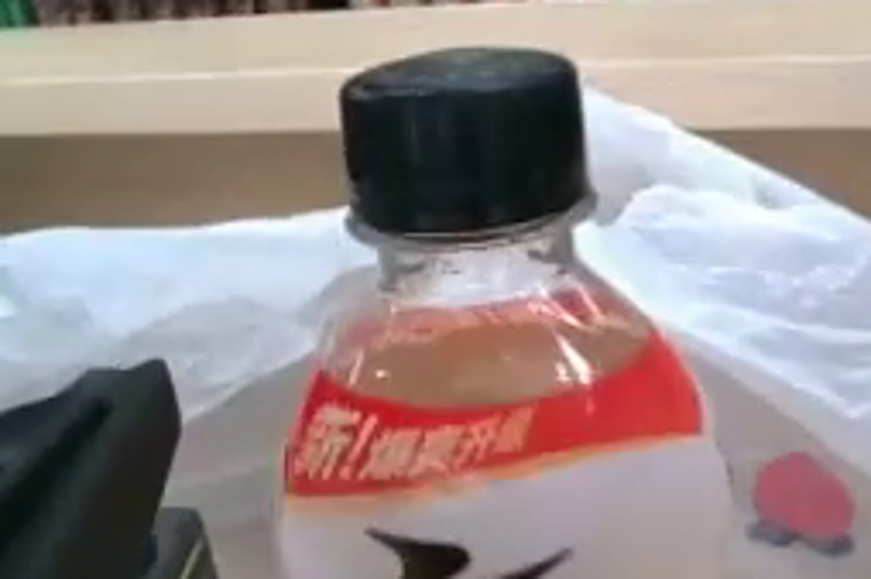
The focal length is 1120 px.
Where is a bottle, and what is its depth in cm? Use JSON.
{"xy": [498, 457], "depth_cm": 12.5}
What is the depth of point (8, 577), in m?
0.09
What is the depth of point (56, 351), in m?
0.28
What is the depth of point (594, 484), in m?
0.13
